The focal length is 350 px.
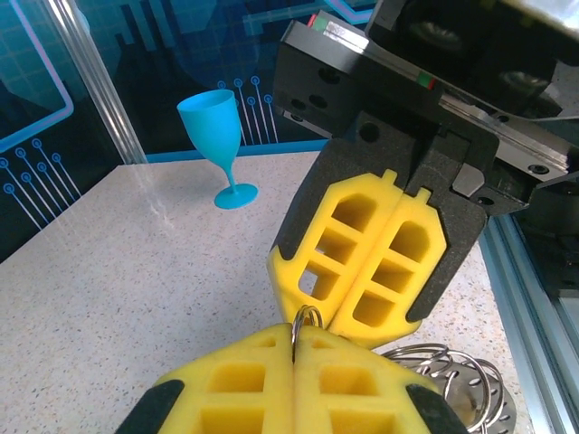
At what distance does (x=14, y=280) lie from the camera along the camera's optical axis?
51.6 cm

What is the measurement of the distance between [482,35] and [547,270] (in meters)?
0.369

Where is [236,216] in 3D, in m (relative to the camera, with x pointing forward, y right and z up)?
(0.544, -0.081, 0.000)

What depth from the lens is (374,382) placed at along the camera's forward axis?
0.066 metres

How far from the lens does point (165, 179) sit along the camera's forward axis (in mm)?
703

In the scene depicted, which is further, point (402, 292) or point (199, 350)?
point (199, 350)

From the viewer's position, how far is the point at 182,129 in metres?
0.797

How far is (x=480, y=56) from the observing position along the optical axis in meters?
0.076

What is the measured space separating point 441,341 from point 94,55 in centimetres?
80.6

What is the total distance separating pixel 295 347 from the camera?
0.077 meters

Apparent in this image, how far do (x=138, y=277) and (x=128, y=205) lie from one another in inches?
8.72

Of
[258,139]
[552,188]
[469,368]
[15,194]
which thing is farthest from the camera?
[258,139]

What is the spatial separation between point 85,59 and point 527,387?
2.869 ft

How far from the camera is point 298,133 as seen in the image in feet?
2.424

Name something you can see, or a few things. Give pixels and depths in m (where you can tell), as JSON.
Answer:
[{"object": "blue goblet", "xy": [218, 126], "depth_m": 0.484}, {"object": "small silver ring", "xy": [307, 309]}]

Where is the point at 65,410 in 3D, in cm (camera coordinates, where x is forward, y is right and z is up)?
(33.0, -21.2, -18.4)

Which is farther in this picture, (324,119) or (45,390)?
(45,390)

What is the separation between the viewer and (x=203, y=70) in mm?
703
